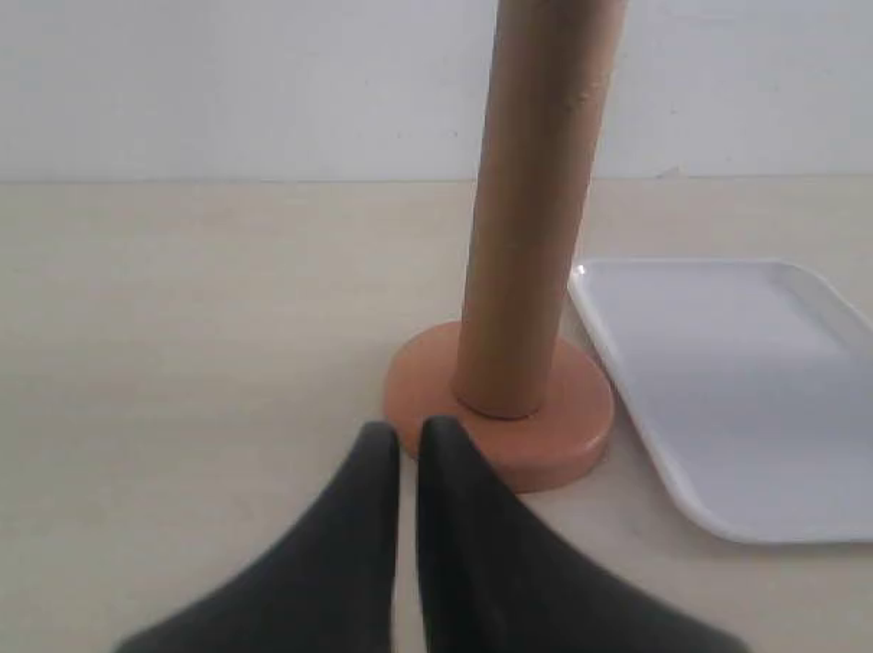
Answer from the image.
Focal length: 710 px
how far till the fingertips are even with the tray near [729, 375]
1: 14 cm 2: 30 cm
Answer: 2
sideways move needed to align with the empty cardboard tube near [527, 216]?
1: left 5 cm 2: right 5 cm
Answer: 2
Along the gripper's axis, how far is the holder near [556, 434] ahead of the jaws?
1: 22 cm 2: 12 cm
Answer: 1
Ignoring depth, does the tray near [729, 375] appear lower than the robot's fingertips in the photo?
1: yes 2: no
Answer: 2
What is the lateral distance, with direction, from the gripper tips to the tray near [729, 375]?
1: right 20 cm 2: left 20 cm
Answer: 1
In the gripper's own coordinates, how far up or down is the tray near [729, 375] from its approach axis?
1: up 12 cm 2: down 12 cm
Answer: 2
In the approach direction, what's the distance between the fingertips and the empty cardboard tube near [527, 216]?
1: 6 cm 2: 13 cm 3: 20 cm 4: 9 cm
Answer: 3
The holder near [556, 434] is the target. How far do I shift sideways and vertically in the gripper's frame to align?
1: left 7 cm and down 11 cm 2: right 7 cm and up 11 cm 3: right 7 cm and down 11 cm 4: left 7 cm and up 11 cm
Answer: 3
